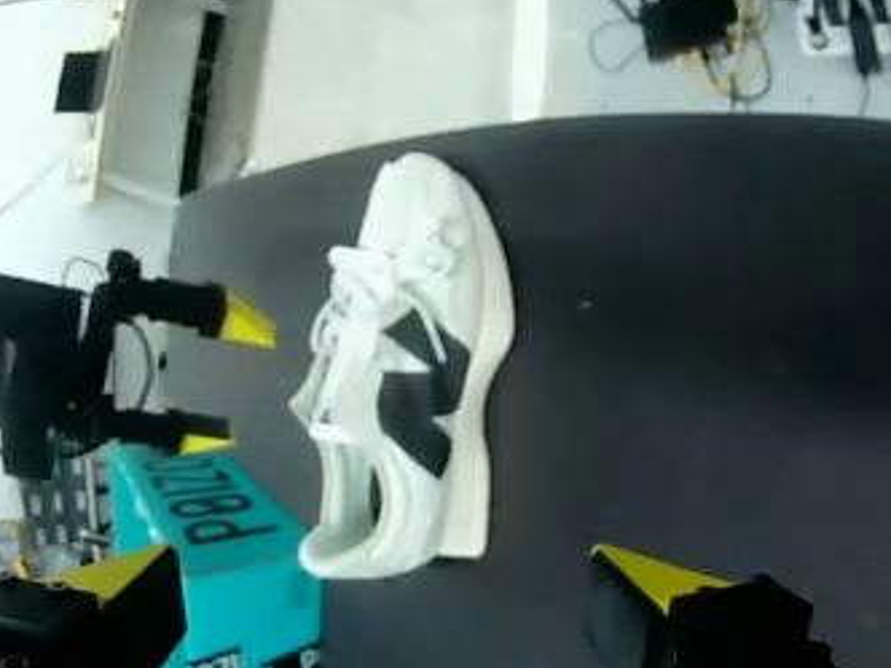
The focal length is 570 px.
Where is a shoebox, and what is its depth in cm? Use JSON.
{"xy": [242, 666], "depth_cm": 52.1}
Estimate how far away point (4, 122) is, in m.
2.414
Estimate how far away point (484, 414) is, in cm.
38.4
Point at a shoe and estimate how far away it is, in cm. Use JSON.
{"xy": [417, 323], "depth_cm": 34.8}
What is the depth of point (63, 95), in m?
2.366
